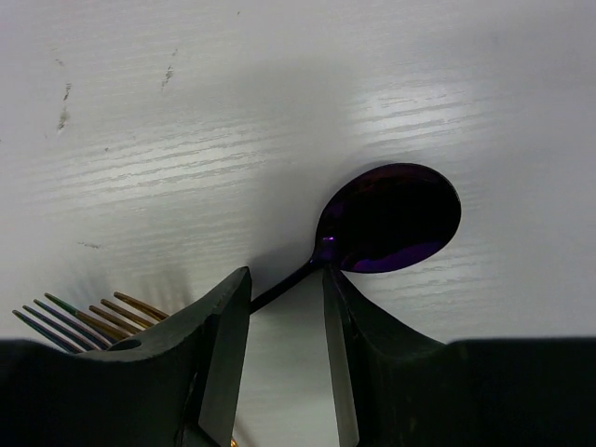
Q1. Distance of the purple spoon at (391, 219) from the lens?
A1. Roughly 0.139 m from the viewpoint.

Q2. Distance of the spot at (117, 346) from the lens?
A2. Roughly 0.072 m from the viewpoint.

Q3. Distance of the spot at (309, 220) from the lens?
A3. Roughly 0.146 m from the viewpoint.

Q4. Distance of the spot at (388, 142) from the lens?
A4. Roughly 0.138 m from the viewpoint.

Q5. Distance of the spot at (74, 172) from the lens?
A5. Roughly 0.145 m from the viewpoint.

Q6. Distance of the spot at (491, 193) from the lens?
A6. Roughly 0.141 m from the viewpoint.

